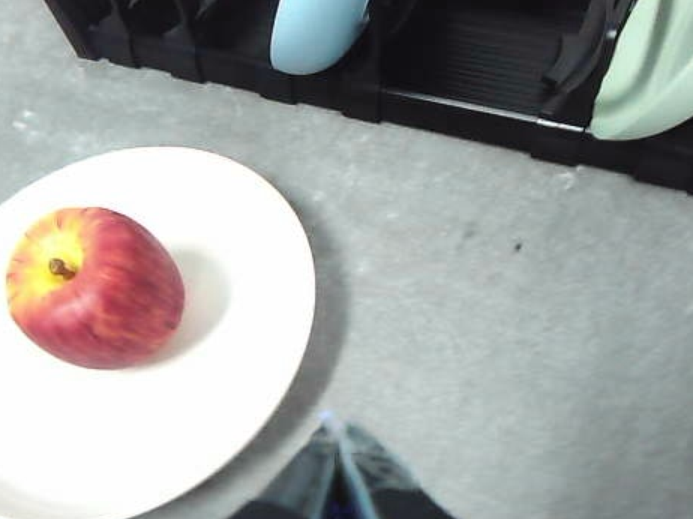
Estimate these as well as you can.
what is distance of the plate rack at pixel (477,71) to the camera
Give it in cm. Roughly 38.6 centimetres
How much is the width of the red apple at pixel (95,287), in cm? Roughly 7.7 centimetres
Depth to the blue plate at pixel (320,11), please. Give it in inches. Roughly 11.4 inches
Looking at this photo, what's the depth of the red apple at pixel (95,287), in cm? Roughly 27.8 centimetres
